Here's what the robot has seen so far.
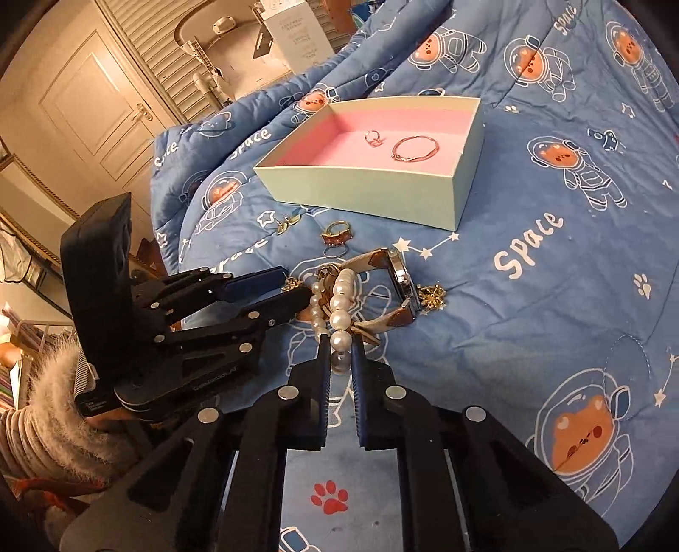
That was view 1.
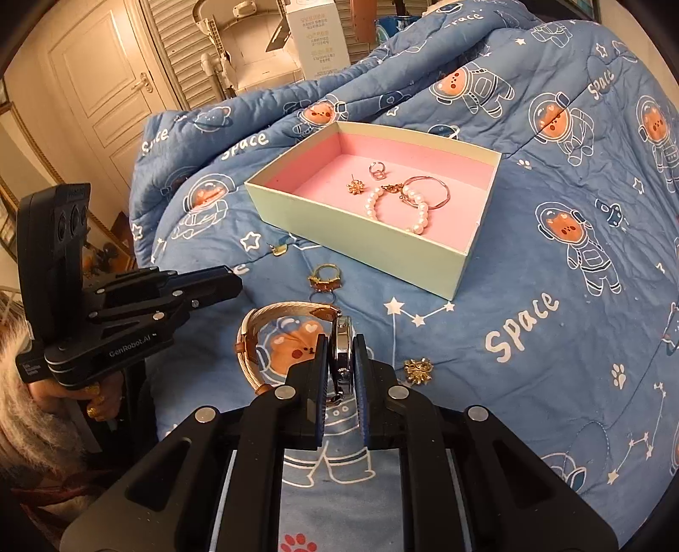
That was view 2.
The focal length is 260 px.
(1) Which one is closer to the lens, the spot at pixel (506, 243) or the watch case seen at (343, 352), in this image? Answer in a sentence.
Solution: Comparing the spot at pixel (506, 243) and the watch case seen at (343, 352), the smaller distance from the camera belongs to the watch case seen at (343, 352).
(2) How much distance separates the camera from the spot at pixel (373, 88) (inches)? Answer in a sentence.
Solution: Looking through the camera, the spot at pixel (373, 88) is about 11.7 inches away.
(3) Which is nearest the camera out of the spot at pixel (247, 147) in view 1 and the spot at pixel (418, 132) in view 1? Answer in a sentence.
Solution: Comparing the spot at pixel (247, 147) in view 1 with the spot at pixel (418, 132) in view 1, the nearer to the camera is the spot at pixel (418, 132) in view 1.
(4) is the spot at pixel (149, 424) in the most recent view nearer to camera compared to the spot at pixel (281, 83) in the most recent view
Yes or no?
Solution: Yes.
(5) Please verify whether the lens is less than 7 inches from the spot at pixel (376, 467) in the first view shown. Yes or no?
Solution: Yes.
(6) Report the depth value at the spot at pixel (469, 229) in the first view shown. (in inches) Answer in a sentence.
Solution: Seen from the camera, the spot at pixel (469, 229) in the first view shown lies at a depth of 6.7 inches.
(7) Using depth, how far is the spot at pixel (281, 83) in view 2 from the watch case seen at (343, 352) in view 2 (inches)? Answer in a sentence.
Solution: distance from the spot at pixel (281, 83) in view 2 to the watch case seen at (343, 352) in view 2 is roughly 49.6 inches
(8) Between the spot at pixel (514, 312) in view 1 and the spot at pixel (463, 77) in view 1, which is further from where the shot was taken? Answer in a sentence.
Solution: Of the two, the spot at pixel (463, 77) in view 1 and the spot at pixel (514, 312) in view 1, the farther is the spot at pixel (463, 77) in view 1.
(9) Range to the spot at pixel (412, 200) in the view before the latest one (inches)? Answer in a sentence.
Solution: Relative to the camera, the spot at pixel (412, 200) in the view before the latest one sits at a depth of 6.7 inches.
